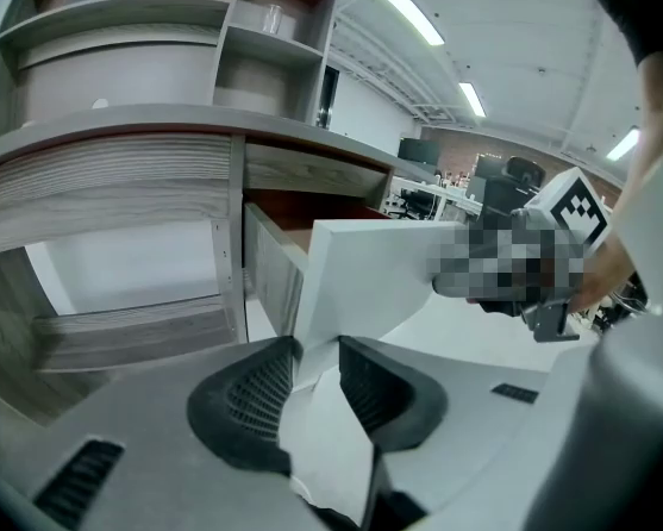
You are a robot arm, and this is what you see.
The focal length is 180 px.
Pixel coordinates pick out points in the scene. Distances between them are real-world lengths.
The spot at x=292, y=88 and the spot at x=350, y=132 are 351.1 cm apart.
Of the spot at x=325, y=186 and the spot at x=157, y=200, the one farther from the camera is the spot at x=325, y=186.
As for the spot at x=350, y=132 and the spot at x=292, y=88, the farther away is the spot at x=350, y=132.
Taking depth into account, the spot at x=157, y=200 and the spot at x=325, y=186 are 17.4 cm apart.
